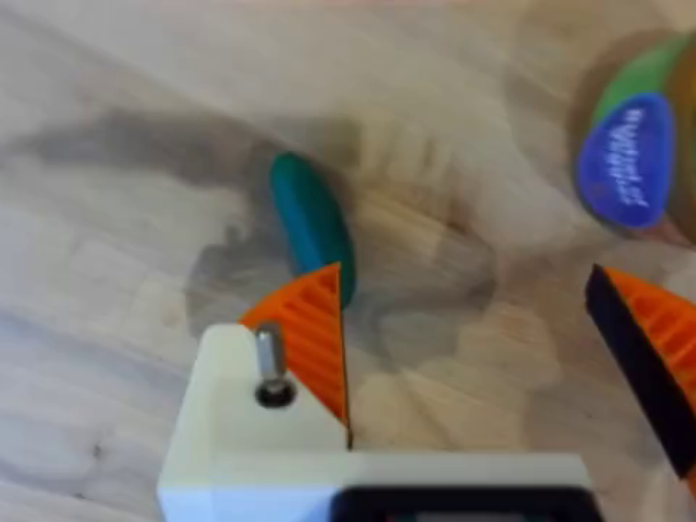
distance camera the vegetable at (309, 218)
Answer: around 269 millimetres
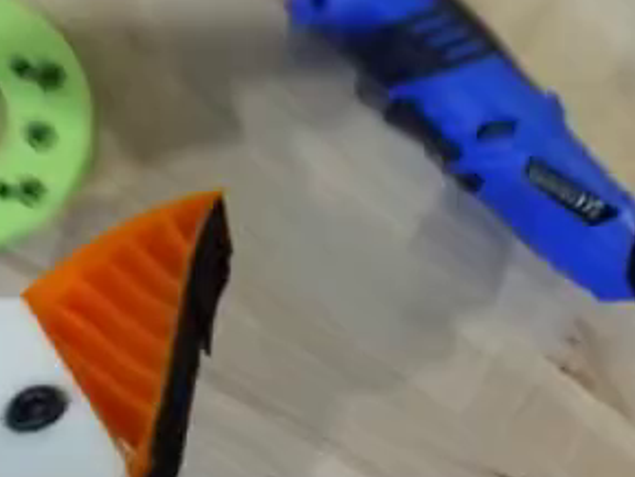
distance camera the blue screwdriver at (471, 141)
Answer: around 311 millimetres
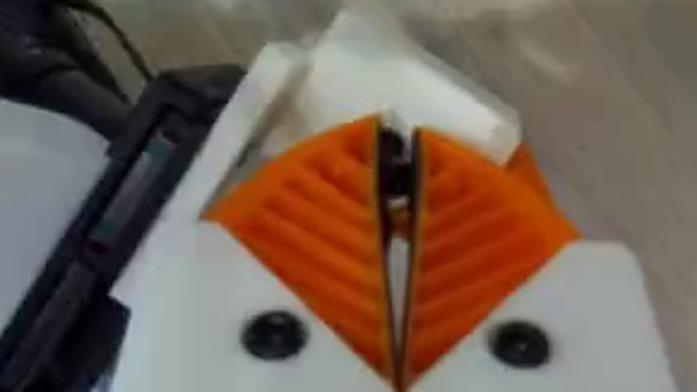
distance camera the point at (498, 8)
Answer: around 367 millimetres
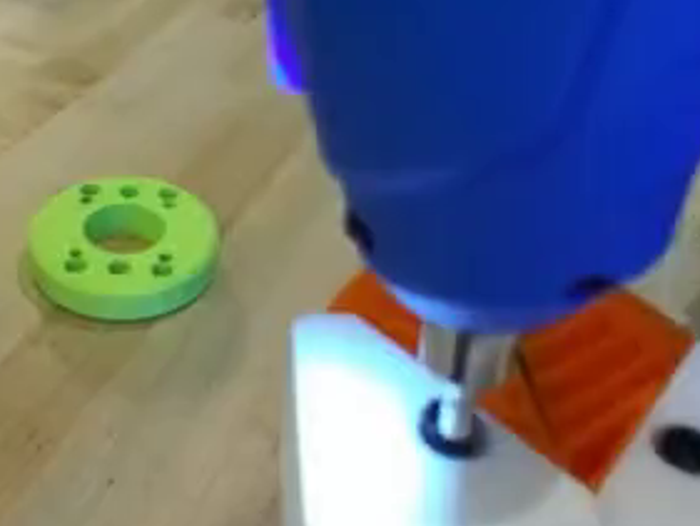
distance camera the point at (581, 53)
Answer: around 73 millimetres
